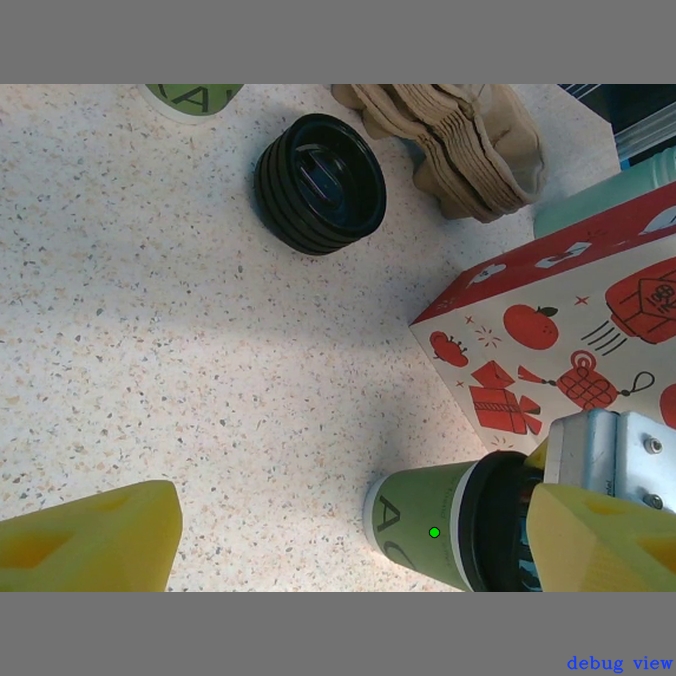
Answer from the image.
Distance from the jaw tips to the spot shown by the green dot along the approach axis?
115 millimetres

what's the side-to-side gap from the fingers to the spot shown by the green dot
47 millimetres to the right

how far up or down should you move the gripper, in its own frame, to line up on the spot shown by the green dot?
145 millimetres down

